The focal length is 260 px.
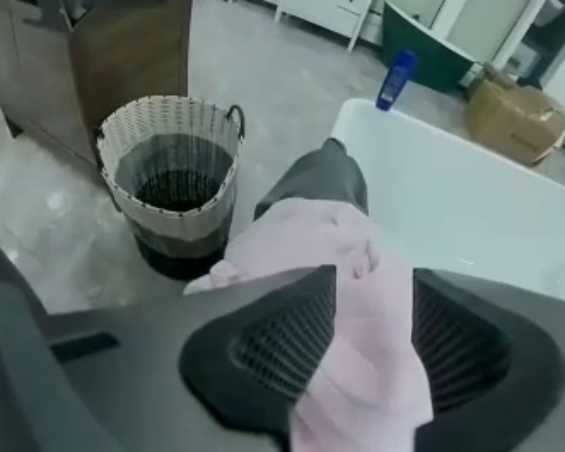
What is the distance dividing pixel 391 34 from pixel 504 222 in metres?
2.351

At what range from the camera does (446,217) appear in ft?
2.612

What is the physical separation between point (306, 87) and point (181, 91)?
1.037 m

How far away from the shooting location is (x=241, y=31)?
6.908 feet

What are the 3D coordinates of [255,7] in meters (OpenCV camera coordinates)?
(-0.560, -2.683, 2.652)

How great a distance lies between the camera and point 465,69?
1.921 m

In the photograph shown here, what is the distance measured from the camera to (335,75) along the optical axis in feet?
6.247

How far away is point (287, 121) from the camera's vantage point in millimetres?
1442

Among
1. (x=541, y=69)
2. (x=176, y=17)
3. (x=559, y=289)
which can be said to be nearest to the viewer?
(x=176, y=17)

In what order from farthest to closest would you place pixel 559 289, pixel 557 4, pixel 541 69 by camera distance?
pixel 541 69, pixel 557 4, pixel 559 289

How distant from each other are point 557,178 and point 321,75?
9.046 feet

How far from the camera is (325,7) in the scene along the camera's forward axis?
6.870 feet

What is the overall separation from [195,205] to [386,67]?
2485 millimetres

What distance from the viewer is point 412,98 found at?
1.962 meters

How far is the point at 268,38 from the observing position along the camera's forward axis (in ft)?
6.988

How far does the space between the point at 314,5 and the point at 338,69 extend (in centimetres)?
93.7

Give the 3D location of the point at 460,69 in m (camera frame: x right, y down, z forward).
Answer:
(1.830, -1.623, 1.941)

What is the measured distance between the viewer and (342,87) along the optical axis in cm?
180.3

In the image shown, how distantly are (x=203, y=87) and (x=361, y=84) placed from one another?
1287mm

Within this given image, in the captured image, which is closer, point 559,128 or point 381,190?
point 381,190

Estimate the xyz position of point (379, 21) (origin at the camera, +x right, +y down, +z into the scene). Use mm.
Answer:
(1029, -2431, 2295)

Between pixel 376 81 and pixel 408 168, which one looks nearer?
pixel 408 168
